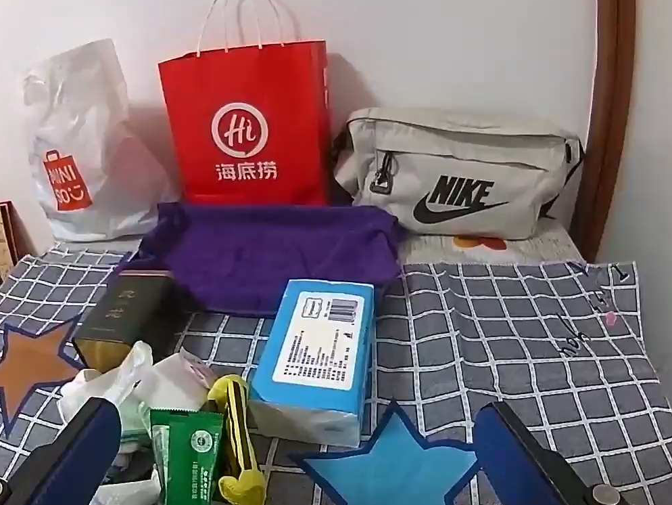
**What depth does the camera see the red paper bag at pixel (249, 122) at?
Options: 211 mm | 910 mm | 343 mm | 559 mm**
559 mm

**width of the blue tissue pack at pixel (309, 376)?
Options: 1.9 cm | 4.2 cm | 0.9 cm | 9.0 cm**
9.0 cm

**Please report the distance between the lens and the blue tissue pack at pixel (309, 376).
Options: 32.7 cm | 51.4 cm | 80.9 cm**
32.7 cm

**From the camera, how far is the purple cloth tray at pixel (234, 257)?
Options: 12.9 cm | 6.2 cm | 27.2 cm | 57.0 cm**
57.0 cm

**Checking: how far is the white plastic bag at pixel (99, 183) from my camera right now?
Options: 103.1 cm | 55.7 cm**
55.7 cm

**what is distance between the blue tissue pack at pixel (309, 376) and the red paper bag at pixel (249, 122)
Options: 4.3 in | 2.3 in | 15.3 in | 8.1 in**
15.3 in

